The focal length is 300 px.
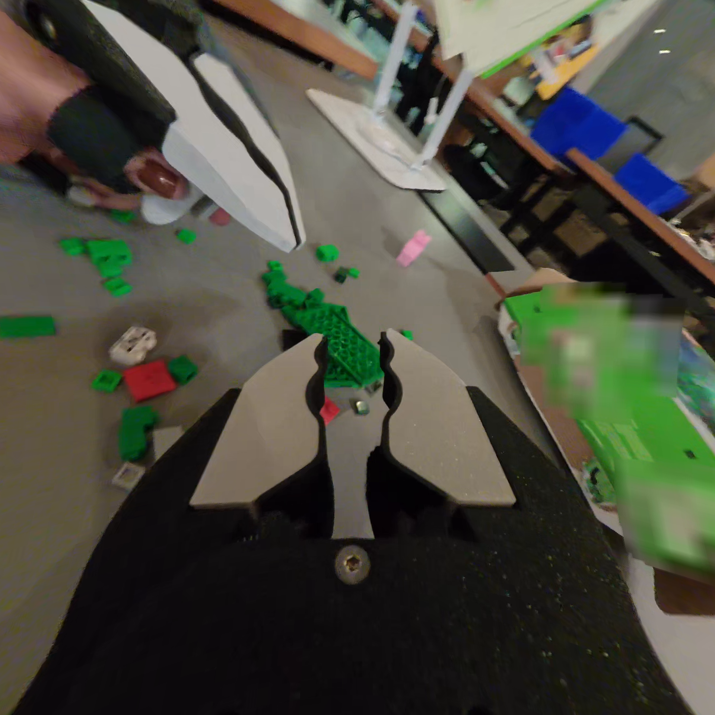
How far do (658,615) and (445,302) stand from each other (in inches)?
11.04

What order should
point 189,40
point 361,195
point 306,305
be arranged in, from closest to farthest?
point 189,40 → point 306,305 → point 361,195

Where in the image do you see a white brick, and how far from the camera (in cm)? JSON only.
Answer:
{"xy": [131, 350], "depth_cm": 13.6}

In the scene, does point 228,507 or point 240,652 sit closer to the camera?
point 240,652

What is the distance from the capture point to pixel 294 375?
10.0cm

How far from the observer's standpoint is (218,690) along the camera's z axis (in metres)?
0.038

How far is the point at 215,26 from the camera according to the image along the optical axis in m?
0.426

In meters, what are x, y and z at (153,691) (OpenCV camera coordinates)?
(-0.026, 0.042, 0.038)

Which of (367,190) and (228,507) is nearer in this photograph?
(228,507)

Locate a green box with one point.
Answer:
(619, 387)

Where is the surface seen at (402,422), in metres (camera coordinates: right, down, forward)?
(0.012, 0.018, 0.082)

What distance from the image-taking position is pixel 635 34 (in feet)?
8.043

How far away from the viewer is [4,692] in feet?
0.266

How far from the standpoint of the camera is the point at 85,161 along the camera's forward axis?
4.50 inches

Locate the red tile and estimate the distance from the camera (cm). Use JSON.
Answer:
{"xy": [149, 379], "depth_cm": 13.7}

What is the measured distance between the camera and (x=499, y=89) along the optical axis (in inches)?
85.41

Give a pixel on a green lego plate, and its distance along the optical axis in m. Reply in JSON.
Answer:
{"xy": [342, 350], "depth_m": 0.187}

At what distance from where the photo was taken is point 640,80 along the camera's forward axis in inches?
100.50

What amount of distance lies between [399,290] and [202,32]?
201 mm

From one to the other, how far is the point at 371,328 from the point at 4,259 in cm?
20.0

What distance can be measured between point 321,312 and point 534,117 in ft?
8.622
